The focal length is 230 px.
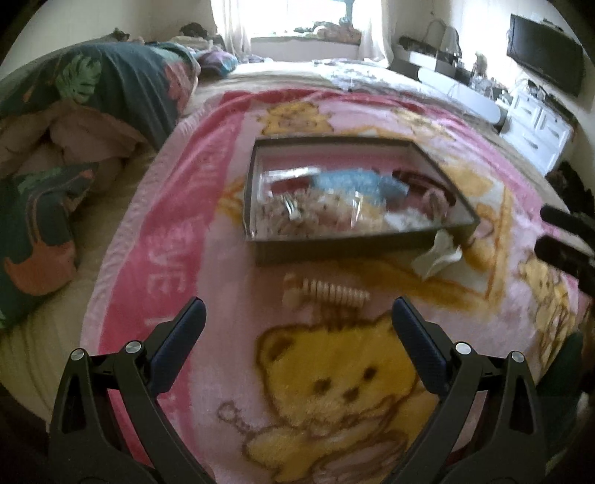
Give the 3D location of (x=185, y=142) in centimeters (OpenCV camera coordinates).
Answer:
(-23.1, -19.5, 40.5)

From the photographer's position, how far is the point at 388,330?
0.613ft

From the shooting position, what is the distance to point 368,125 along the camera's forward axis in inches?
19.46

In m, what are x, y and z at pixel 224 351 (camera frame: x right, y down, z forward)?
(-0.063, 0.099, 0.174)

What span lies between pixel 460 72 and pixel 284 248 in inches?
102.85

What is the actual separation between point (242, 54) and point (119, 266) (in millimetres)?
2649

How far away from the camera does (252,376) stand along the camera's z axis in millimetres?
160

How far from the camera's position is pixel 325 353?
0.569 feet

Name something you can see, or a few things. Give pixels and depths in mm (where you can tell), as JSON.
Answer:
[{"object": "cream comb-like hair clip", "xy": [327, 292], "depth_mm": 200}, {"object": "dark screen", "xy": [543, 67]}, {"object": "white dresser", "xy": [539, 126]}, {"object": "dark floral duvet", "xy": [111, 93]}, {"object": "dark shallow box", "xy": [260, 179], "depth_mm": 334}]

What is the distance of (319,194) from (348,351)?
0.578 ft

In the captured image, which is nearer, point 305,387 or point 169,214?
point 305,387

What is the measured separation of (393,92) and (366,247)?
2.746 ft

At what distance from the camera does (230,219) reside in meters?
0.28

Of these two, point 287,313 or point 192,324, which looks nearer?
point 192,324

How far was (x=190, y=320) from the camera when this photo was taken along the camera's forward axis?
3.57 inches

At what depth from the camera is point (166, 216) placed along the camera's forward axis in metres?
0.29

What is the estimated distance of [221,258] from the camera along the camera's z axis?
242mm

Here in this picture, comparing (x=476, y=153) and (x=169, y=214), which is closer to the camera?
(x=169, y=214)
